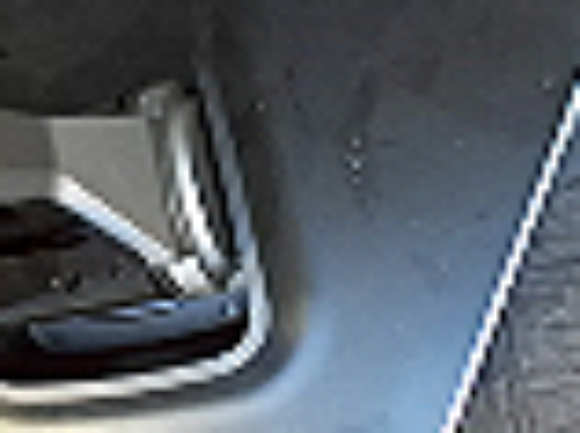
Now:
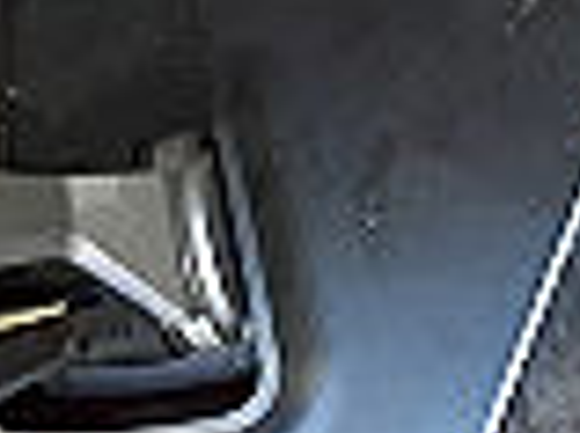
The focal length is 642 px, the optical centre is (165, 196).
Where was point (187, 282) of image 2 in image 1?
[172, 222]
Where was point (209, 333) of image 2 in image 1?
[194, 274]
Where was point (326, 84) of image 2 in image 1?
[309, 29]
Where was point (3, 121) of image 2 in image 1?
out of view
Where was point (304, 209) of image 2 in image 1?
[290, 154]
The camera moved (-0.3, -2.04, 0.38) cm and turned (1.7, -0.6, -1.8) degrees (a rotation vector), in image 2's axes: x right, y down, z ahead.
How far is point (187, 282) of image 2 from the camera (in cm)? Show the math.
Match in image 1: (172, 222)
Lens distortion: small
Corrected for the turn = (172, 222) rotated by (-1.7, 0.6, 1.8) degrees = (178, 241)
Shift in y = 241 - 282 = -41 px
Pixels from centre = 241 - 196 = 45 px
Depth = (focal length × move down - pixels from centre × move ahead) / shift = (642 × (-2.04) - 45 × 0.38) / (-41) = (-1309.68 - 17.1) / (-41) = -1326.78 / (-41) = 32.4 cm
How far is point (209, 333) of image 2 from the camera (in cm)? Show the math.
Match in image 1: (194, 274)
Lens distortion: small
Corrected for the turn = (194, 274) rotated by (-1.7, 0.6, 1.8) degrees = (198, 294)
Shift in y = 294 - 333 = -39 px
Pixels from centre = 294 - 196 = 98 px
Depth = (focal length × move down - pixels from centre × move ahead) / shift = (642 × (-2.04) - 98 × 0.38) / (-39) = (-1309.68 - 37.24) / (-39) = -1346.92 / (-39) = 34.5 cm
